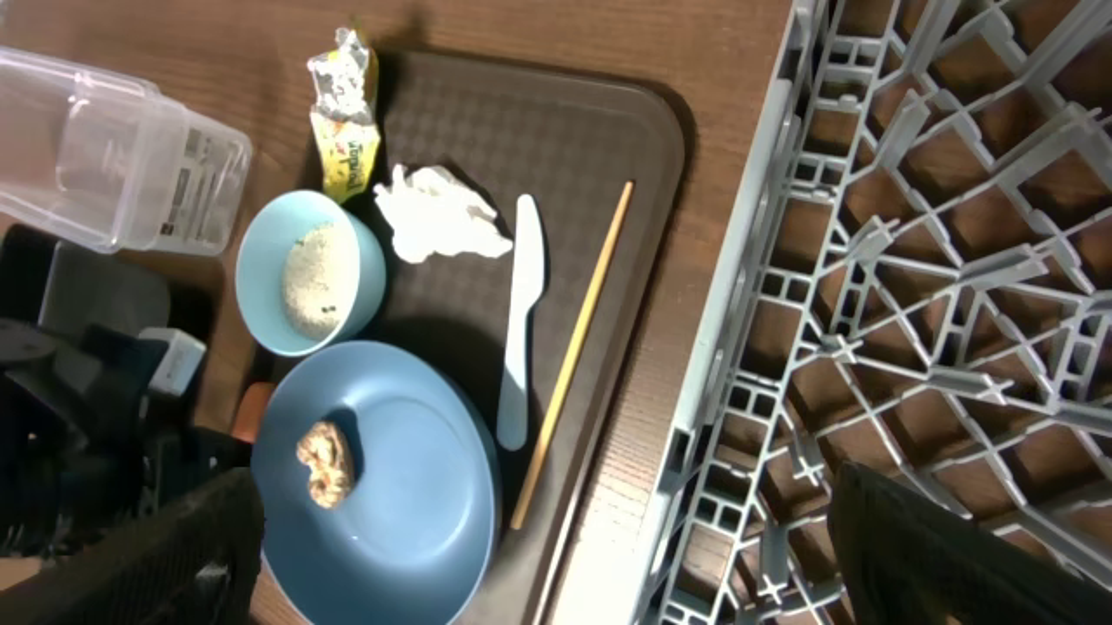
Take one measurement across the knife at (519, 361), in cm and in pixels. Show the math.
Actual span ≈ 16.6 cm
Edges: (511, 450), (535, 205)
Span in pixels = sqrt((535 - 511)^2 + (450 - 205)^2) = 246 px
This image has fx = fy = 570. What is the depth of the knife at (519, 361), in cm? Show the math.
Distance from the camera = focal length * actual span / span in pixels = 570 * 16.6 / 246 = 38.5 cm
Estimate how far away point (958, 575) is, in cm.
6.4
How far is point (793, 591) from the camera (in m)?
0.306
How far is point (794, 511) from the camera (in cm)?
31.6
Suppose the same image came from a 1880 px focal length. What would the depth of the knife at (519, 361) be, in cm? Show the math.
Distance from the camera = focal length * actual span / span in pixels = 1880 * 16.6 / 246 = 126.9 cm
